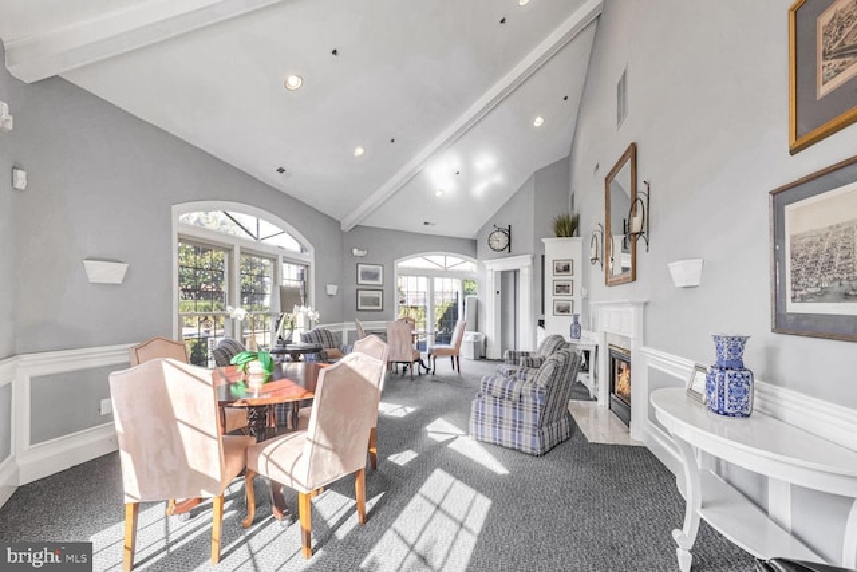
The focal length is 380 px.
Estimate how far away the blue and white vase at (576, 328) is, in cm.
517.2
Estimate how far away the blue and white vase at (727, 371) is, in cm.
170.1
